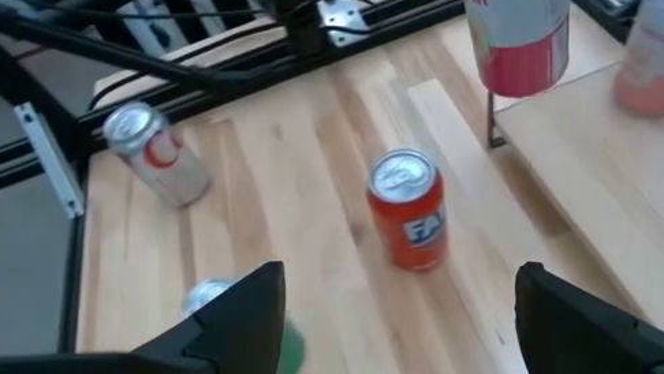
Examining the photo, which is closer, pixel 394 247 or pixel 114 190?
pixel 394 247

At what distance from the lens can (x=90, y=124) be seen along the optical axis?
67.2 cm

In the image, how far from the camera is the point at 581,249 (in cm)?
40.1

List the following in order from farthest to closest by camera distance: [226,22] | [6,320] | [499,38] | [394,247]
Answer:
[6,320]
[226,22]
[394,247]
[499,38]

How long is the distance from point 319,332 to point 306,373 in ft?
0.129

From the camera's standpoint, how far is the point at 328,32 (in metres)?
0.656

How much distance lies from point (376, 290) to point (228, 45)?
49.2 centimetres

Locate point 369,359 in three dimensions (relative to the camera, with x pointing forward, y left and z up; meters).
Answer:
(0.396, -0.035, -0.158)

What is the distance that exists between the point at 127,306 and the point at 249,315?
48.7cm

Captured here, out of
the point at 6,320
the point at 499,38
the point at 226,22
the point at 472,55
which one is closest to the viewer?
the point at 499,38

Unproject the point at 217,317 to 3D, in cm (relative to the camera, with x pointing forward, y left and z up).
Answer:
(7.5, 1.9, -2.2)

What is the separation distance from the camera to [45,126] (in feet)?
1.999

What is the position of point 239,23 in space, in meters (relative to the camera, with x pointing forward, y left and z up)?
(0.942, 0.187, 0.335)

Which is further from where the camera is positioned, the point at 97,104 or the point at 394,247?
the point at 97,104

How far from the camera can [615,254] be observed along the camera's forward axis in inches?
13.76

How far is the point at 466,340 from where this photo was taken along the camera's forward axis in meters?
0.382

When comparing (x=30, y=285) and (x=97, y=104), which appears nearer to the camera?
(x=97, y=104)

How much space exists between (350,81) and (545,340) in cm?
57.2

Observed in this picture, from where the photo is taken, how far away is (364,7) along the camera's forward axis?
2.260 feet

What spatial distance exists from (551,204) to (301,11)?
0.413 m

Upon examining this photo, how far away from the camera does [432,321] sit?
40.1 centimetres

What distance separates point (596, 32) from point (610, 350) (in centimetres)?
62.5

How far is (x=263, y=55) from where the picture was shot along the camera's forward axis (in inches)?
26.70
